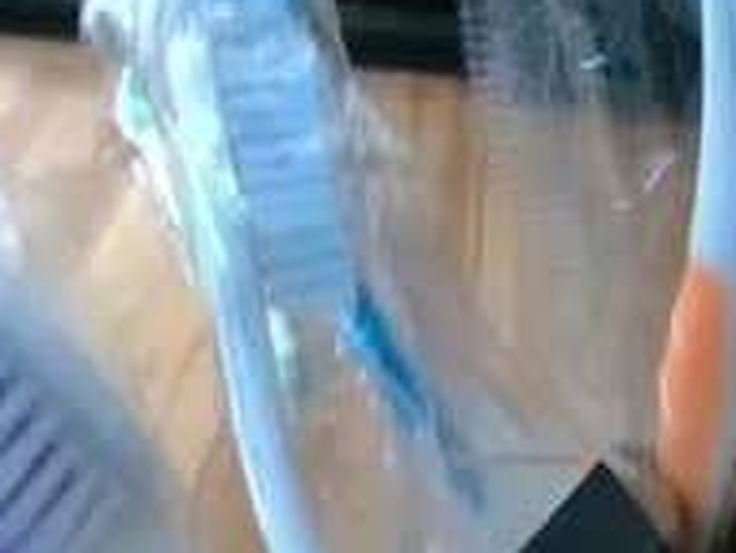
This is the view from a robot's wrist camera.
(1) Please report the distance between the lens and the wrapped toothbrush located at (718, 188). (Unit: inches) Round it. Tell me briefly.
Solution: The depth of the wrapped toothbrush located at (718, 188) is 4 inches.
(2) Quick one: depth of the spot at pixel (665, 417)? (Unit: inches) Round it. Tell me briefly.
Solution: Along the camera's viewing axis, the spot at pixel (665, 417) is 4 inches out.
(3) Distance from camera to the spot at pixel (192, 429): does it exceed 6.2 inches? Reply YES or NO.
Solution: YES
